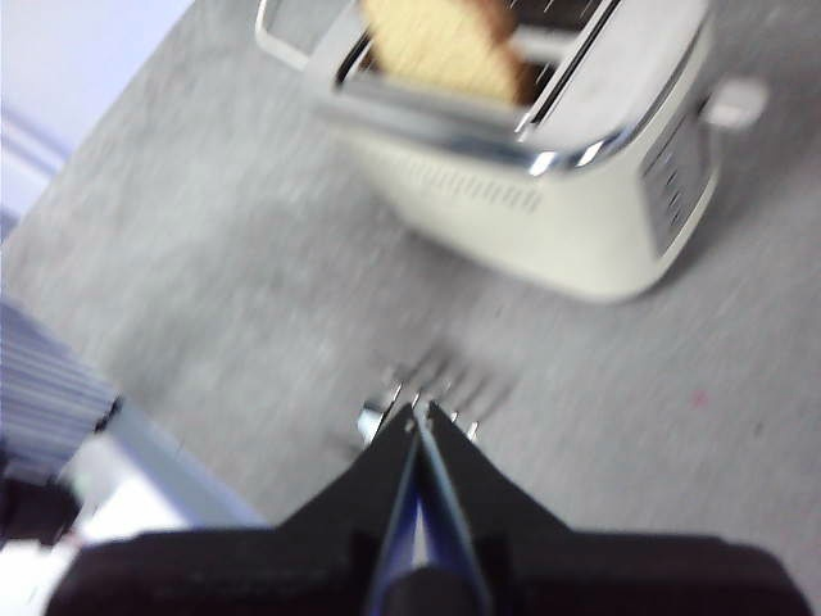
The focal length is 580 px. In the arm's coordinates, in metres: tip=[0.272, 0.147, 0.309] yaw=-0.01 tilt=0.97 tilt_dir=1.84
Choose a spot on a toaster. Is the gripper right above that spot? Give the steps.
Toaster: pixel (577, 191)
Spot straight below the gripper: (592, 585)
Gap right in the picture ≈ 0.036 m, ignoring height (the point only appears left of the landing spot because of the viewpoint)
Gap up in the picture ≈ 0.166 m
Picture right, in the arm's axes = (cos(yaw), sin(yaw)) = (cos(-0.01), sin(-0.01)) = (1.000, -0.010)
Picture up, in the arm's axes = (-sin(yaw), cos(yaw)) = (0.010, 1.000)
Move = gap right * picture right + gap up * picture up = 0.036 * (1.000, -0.010) + 0.166 * (0.010, 1.000) = (0.038, 0.166) m
New position = tip + move = (0.272, 0.147) + (0.038, 0.166) = (0.310, 0.313) m
Length of the move = sqrt(0.038^2 + 0.166^2) = 0.170 m
Lined up (within 0.02 m)? 0.170 >= 0.02, so no
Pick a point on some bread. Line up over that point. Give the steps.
Bread: pixel (440, 44)
Spot straight below the gripper: (592, 585)
Gap right in the picture ≈ -0.022 m
Gap up in the picture ≈ 0.258 m
Picture right, in the arm's axes = (cos(yaw), sin(yaw)) = (cos(-0.01), sin(-0.01)) = (1.000, -0.010)
Picture up, in the arm's axes = (-sin(yaw), cos(yaw)) = (0.010, 1.000)
Move = gap right * picture right + gap up * picture up = -0.022 * (1.000, -0.010) + 0.258 * (0.010, 1.000) = (-0.019, 0.258) m
New position = tip + move = (0.272, 0.147) + (-0.019, 0.258) = (0.253, 0.405) m
Length of the move = sqrt((-0.019)^2 + 0.258^2) = 0.259 m
Lined up already (within 0.02 m)? 0.259 >= 0.02, so no
